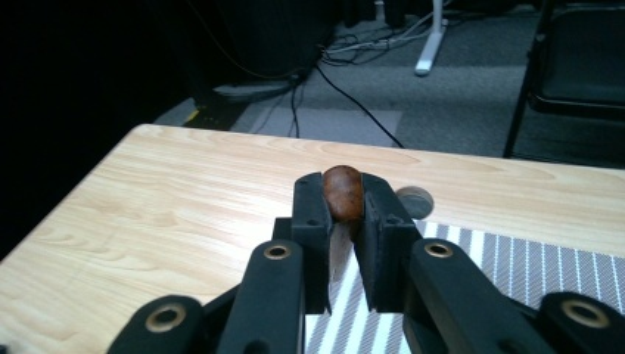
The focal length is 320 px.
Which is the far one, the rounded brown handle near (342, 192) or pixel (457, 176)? pixel (457, 176)
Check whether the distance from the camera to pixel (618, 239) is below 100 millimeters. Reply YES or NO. NO.
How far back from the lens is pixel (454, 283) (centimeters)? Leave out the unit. 5.9
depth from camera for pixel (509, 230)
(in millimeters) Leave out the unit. 321
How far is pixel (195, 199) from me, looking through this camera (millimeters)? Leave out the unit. 461
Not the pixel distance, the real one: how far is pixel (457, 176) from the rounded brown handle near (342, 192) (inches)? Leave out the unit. 13.0
